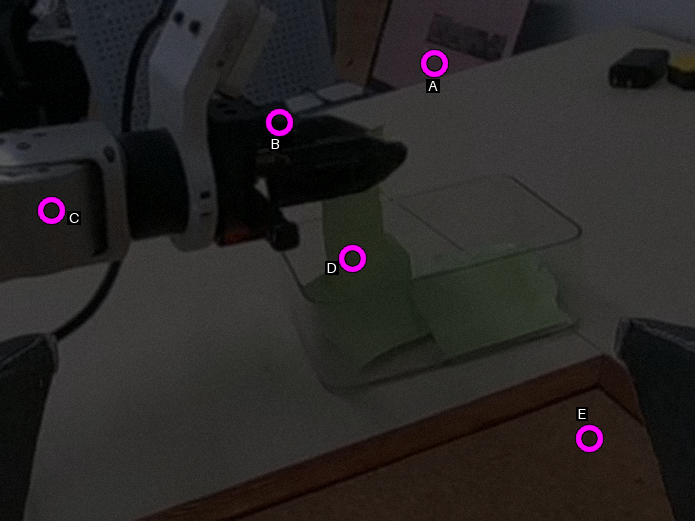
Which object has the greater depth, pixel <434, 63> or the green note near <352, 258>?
Pixel <434, 63>

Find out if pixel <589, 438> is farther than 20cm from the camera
Yes

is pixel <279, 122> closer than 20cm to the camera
No

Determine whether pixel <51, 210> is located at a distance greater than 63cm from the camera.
No

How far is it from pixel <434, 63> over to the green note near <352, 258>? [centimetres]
77.0cm

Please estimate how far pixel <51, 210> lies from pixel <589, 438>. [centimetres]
23.9cm

